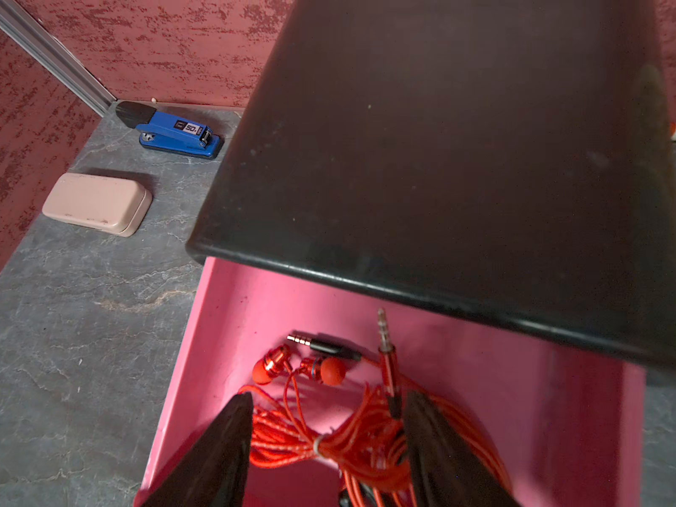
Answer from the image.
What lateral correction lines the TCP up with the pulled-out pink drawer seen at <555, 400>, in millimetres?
Right 92 millimetres.
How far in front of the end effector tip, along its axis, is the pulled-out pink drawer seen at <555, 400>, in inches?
0.6 inches.
